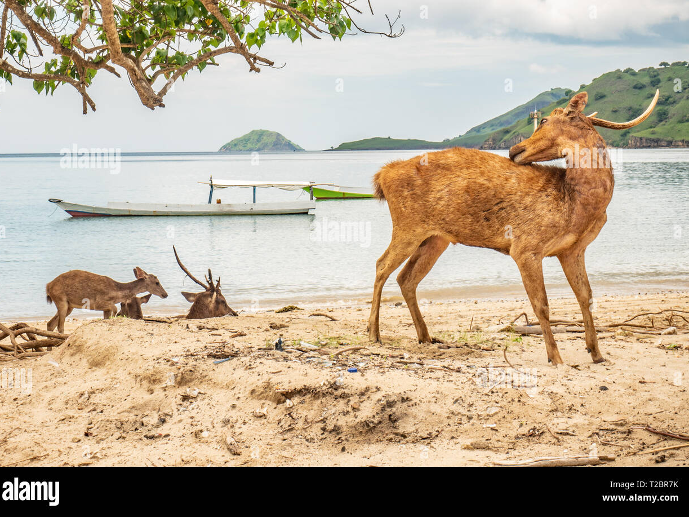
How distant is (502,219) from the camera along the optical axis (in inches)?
219

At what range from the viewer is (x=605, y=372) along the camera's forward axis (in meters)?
5.25

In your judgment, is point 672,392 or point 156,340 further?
point 156,340

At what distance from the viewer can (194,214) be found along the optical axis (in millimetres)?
33414

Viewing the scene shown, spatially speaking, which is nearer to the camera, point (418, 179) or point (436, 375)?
point (436, 375)

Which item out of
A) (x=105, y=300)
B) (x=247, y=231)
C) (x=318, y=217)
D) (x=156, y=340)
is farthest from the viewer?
(x=318, y=217)

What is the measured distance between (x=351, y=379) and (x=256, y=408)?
2.44 ft

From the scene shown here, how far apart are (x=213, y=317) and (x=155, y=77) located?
10.3 feet

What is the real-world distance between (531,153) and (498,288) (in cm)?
952

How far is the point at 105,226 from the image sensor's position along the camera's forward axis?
3154 cm

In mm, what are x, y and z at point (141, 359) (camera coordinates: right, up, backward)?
(-1769, -879, -5390)

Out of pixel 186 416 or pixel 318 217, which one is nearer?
pixel 186 416

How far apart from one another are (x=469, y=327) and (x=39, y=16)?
5794mm

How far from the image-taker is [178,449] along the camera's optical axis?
4110 millimetres

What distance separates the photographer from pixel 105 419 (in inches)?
184

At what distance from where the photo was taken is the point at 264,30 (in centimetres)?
702

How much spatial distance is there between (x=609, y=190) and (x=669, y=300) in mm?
6019

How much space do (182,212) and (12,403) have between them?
2914 cm

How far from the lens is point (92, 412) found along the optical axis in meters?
4.81

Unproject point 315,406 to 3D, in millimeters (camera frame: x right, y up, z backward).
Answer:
(-212, -1070, -4471)

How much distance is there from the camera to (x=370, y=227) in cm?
3190
